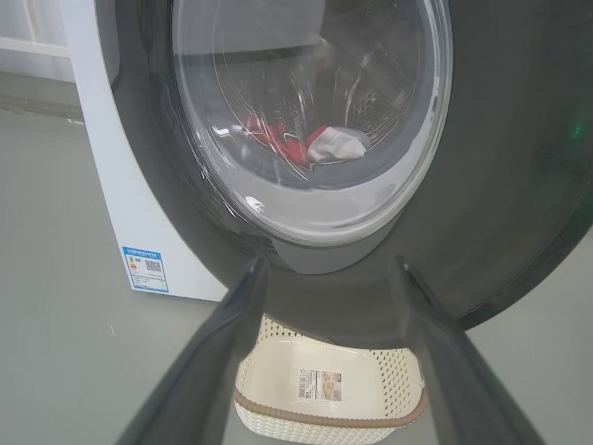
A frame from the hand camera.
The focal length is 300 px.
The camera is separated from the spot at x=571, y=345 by 68 centimeters.
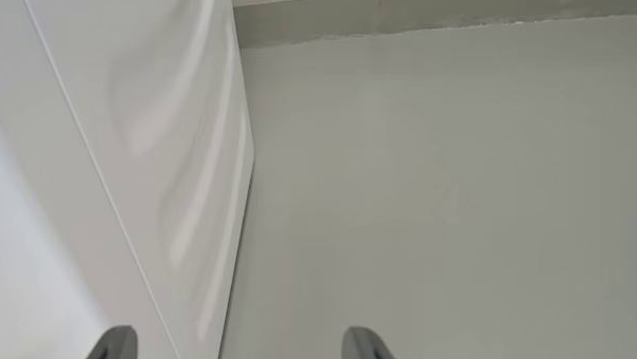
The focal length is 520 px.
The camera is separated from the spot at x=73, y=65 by 23 centimeters.
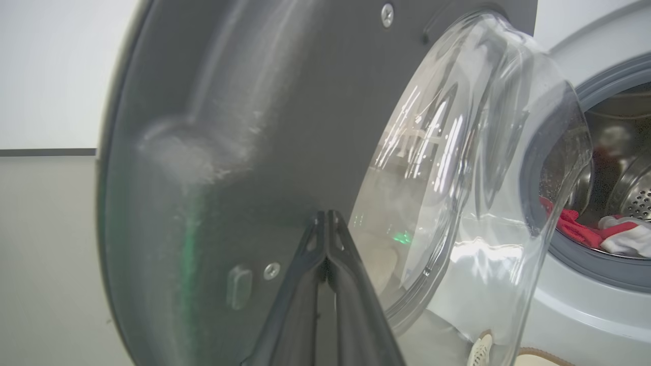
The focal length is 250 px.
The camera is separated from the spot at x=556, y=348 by 46 centimeters.
